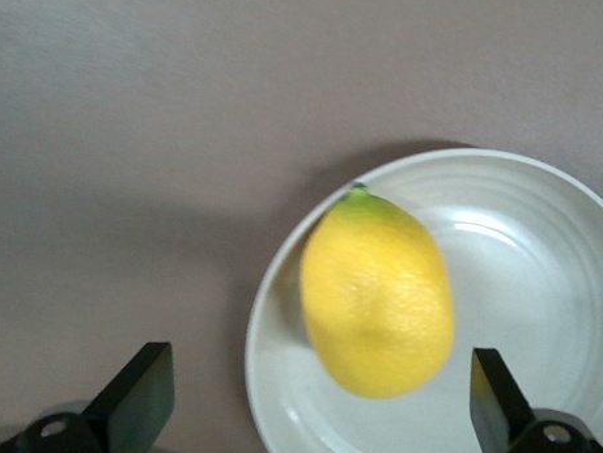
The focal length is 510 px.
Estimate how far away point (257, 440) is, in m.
0.262
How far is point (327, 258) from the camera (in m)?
0.192
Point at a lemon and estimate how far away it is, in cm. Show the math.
Location: (374, 282)
Edges: (355, 183), (394, 396)
Size in the image = √((394 − 355)² + (396 − 183)²) = 217 px
Actual size ≈ 8.6 cm
Depth = focal length × actual size / size in the image = 510 × 8.6 / 217 = 20.2 cm
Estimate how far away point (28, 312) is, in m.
0.242
